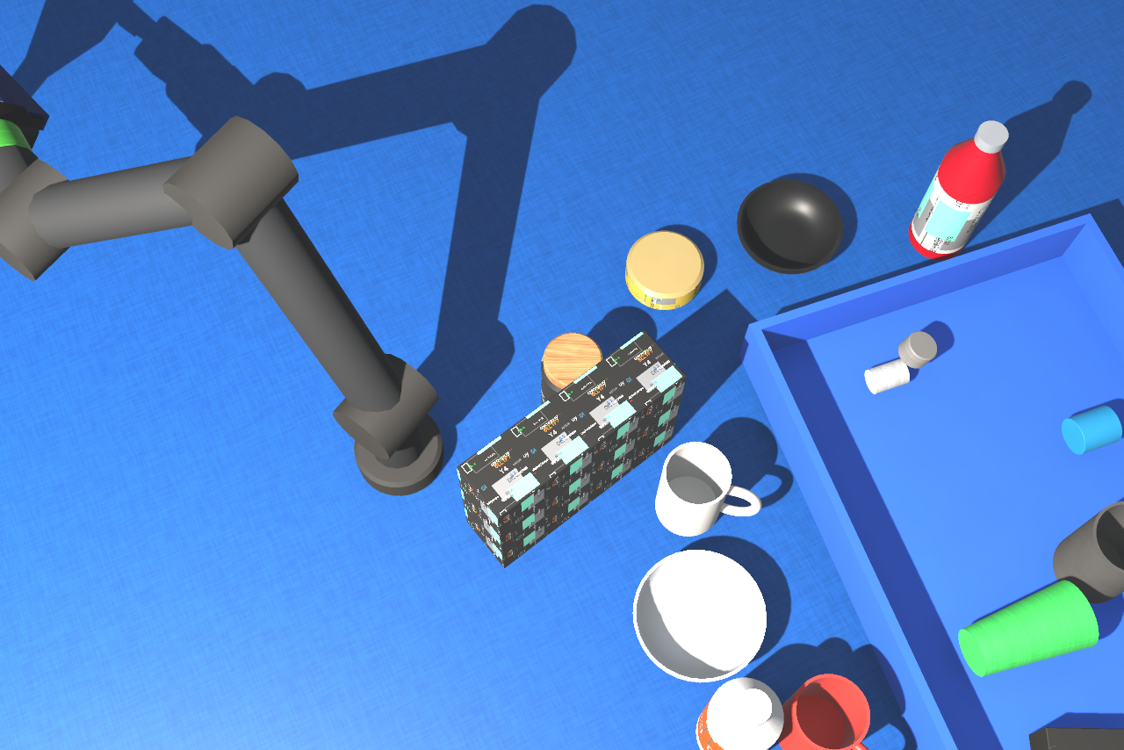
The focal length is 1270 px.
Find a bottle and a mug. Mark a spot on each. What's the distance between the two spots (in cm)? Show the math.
Bottle: pixel (740, 717), depth ~ 107.3 cm
Mug: pixel (698, 484), depth ~ 131.4 cm
Gap across the image ~ 17.7 cm
Depth gap = 131.4 - 107.3 = 24.1 cm
Distance = sqrt(gap across the image**2 + depth gap**2) = sqrt(17.7**2 + 24.1**2) = 29.9 cm
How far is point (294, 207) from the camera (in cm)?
144.8
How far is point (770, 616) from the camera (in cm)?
126.3
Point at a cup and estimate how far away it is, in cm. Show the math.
Location: (1031, 631)
Edges: (970, 665), (1090, 607)
Span in the image = sqrt((1090 - 970)**2 + (665 - 607)**2) = 133 px
Physical span ~ 12.4 cm
Depth = focal length * physical span / span in the image = 1270 * 12.4 / 133 = 118.4 cm
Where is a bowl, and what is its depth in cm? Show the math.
Location: (699, 616)
Edges: (633, 616), (766, 616)
Span in the image = 766 - 633 = 133 px
Physical span ~ 12.8 cm
Depth = focal length * physical span / span in the image = 1270 * 12.8 / 133 = 122.2 cm
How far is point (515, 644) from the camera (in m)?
1.249
